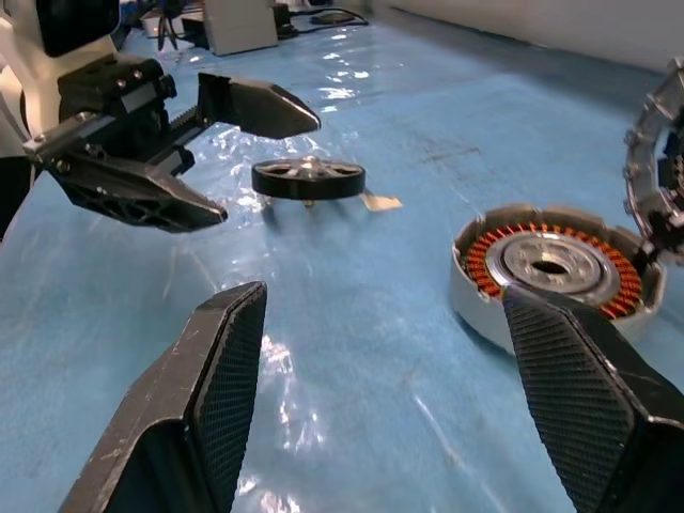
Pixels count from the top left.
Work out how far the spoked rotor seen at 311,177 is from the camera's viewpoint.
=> 10.9 in from the camera.
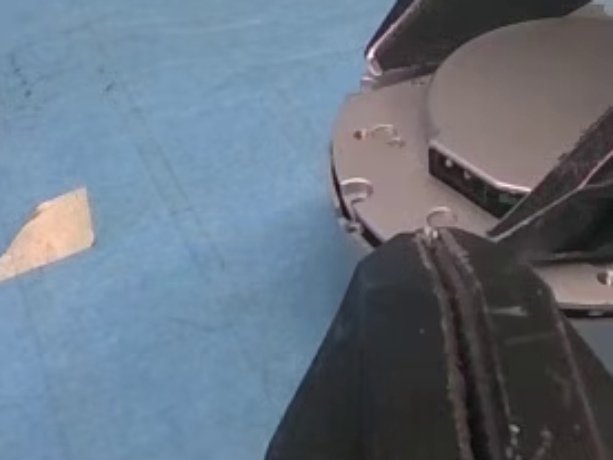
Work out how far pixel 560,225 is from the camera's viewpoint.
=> 5.4 in from the camera.
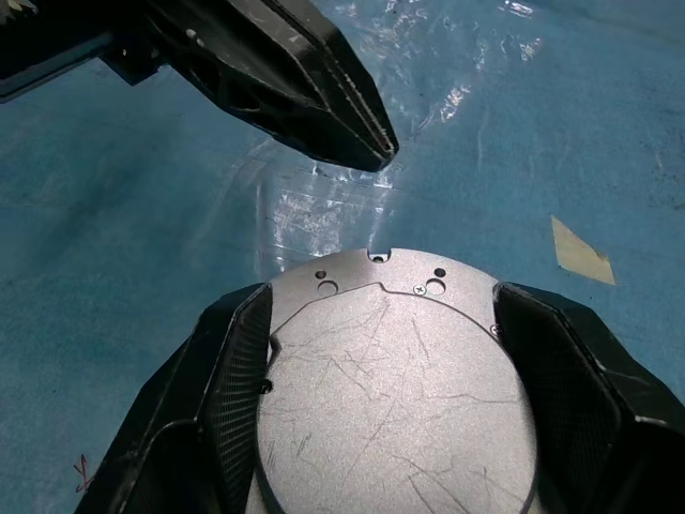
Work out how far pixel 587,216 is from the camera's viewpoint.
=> 7.5 in from the camera.
